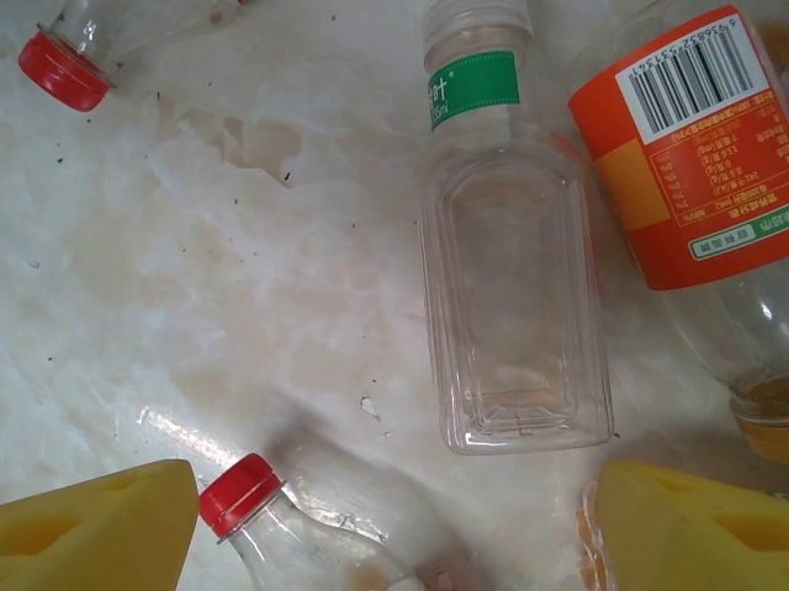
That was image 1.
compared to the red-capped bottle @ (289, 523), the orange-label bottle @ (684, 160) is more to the right in this shot.
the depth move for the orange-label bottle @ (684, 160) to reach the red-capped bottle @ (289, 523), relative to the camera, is farther
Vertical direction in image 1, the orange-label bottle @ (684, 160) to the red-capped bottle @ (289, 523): down.
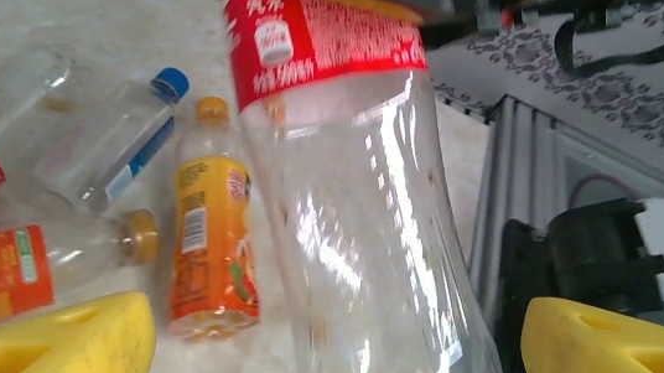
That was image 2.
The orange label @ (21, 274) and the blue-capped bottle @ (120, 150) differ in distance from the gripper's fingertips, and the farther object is the blue-capped bottle.
